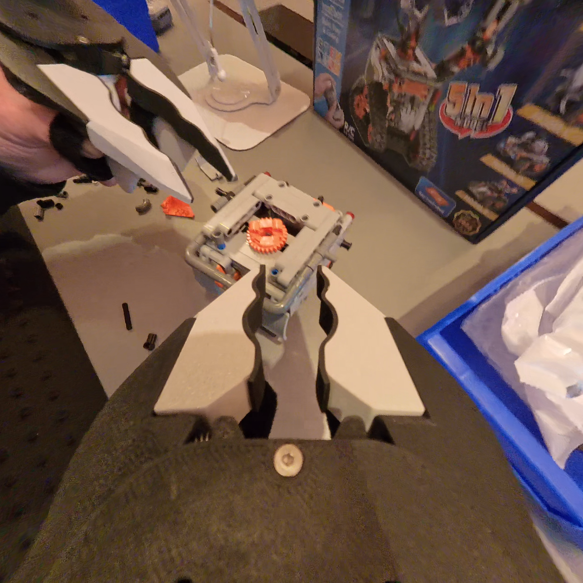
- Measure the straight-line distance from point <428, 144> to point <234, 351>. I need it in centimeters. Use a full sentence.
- The straight-line distance between point <428, 144> and point <234, 351> is 30.4 centimeters.
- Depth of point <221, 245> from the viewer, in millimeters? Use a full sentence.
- Measured from the camera, point <221, 245> is 170 millimeters away.
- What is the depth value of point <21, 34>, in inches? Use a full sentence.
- Point <21, 34> lies at roughly 5.4 inches from the camera.
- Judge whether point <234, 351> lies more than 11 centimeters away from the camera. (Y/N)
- N
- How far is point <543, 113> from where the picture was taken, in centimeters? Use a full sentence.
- The camera is separated from point <543, 113> by 17.7 centimeters.
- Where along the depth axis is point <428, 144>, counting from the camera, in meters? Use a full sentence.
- Point <428, 144> sits 0.263 meters from the camera.
